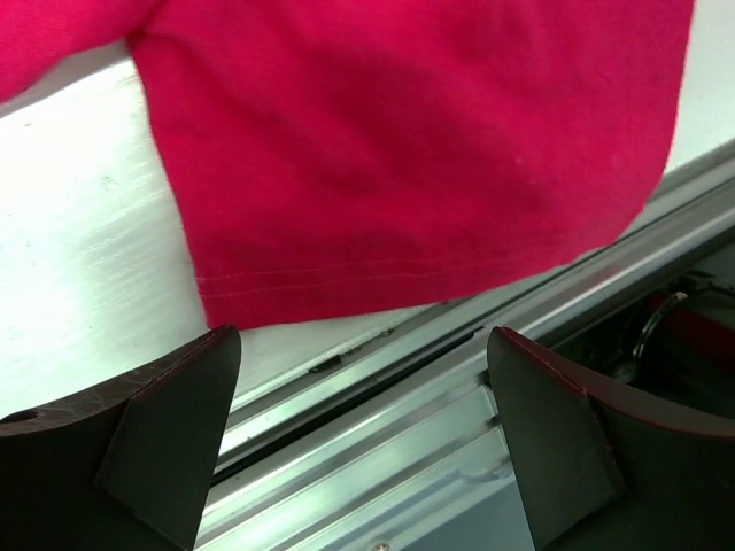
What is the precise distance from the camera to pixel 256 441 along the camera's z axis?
19.0cm

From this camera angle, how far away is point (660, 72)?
0.576 feet

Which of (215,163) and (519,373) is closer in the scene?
(519,373)

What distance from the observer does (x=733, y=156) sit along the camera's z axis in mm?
218

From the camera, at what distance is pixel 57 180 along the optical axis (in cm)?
12.9

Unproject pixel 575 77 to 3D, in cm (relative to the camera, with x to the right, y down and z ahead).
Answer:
(7.8, -7.3, 16.5)

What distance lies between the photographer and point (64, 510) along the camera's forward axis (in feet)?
0.216

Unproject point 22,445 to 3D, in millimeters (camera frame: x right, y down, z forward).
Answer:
(-44, 22, 58)

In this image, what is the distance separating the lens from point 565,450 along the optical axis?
0.297 feet

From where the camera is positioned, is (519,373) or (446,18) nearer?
(519,373)

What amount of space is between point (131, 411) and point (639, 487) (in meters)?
0.086

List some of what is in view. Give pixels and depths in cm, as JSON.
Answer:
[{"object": "metal rail", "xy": [551, 293], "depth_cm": 21.5}]

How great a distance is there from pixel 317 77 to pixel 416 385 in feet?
0.440

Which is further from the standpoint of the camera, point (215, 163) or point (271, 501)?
point (271, 501)

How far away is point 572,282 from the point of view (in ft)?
0.708

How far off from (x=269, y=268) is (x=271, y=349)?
0.033 meters

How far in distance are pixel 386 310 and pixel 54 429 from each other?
120 mm

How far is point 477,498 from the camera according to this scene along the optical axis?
0.784 feet
